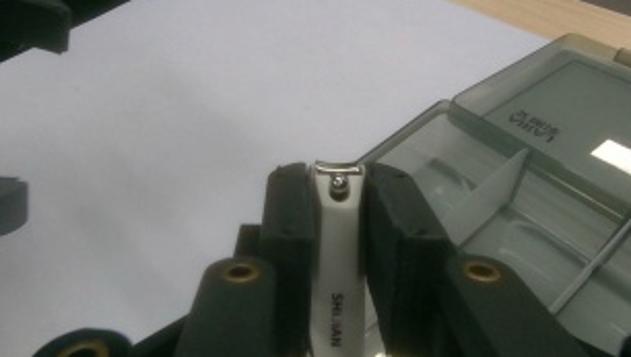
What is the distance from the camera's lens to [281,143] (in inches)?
11.04

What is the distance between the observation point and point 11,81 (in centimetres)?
34.3

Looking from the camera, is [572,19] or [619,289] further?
[572,19]

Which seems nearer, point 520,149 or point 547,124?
point 520,149

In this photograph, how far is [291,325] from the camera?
0.074 metres

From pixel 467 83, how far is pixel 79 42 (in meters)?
0.315

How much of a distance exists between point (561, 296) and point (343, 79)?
188 millimetres

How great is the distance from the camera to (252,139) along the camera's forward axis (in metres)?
0.285

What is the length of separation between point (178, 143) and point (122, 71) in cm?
10.3

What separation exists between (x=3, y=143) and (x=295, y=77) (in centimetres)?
20.9

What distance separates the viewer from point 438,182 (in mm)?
249

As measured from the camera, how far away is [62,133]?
0.302m

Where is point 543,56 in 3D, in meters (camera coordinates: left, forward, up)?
(-0.147, 0.294, 0.079)

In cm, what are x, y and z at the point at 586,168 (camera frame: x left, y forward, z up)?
(-14.5, 24.5, 0.6)

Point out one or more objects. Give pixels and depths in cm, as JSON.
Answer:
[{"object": "open organizer box", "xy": [582, 180], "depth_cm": 19.2}, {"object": "nail clipper", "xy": [337, 273], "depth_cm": 8.8}]

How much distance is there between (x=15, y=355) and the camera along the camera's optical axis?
0.673 feet

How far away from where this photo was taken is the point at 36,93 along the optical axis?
0.331 metres

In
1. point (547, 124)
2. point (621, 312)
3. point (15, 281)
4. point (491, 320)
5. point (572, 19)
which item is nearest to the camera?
point (491, 320)
